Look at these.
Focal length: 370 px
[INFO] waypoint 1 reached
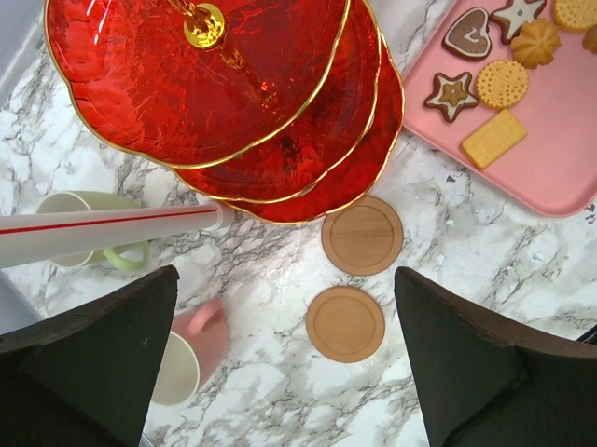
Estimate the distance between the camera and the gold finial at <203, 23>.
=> 19.3 centimeters
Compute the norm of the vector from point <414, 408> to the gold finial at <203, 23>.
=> 42.9 centimeters
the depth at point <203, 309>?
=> 36.7 centimeters
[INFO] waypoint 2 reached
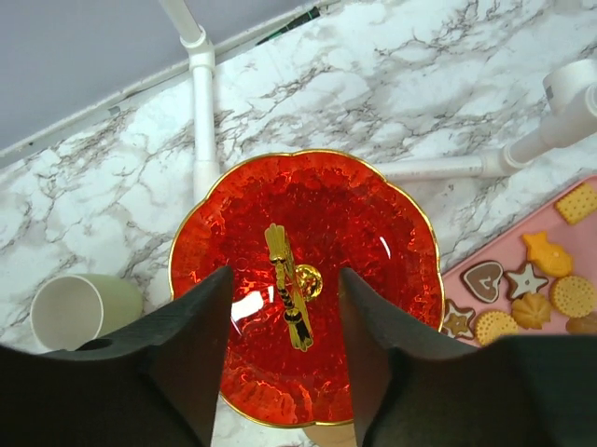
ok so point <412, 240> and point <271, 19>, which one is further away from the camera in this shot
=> Point <271, 19>
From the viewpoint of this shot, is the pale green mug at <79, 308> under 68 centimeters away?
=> Yes
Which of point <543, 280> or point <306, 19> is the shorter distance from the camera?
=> Point <543, 280>
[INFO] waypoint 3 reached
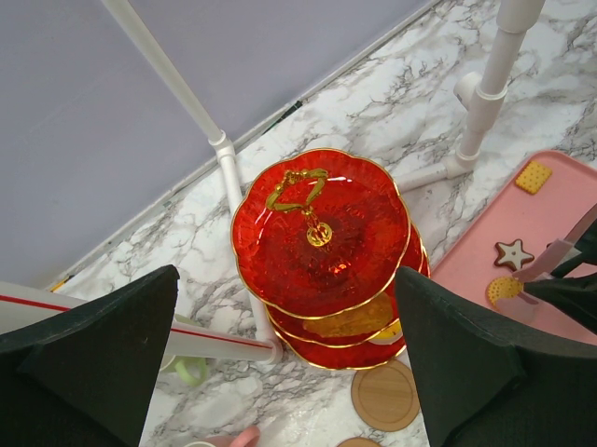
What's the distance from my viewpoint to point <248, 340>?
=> 41.8 centimeters
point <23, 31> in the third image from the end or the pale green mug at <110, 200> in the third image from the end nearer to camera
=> The pale green mug at <110, 200> in the third image from the end
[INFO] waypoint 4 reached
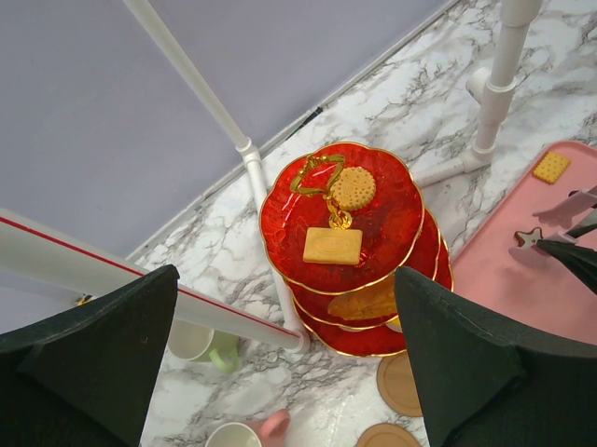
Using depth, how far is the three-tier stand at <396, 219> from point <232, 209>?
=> 42.2 centimeters
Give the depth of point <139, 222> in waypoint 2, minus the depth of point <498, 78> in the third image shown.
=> 9.5 centimeters
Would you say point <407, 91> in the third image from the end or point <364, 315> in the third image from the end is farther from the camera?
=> Point <407, 91> in the third image from the end
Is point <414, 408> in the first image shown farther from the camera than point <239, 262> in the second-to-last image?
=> Yes
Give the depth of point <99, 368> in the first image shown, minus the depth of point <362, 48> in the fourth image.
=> -61.7 centimeters
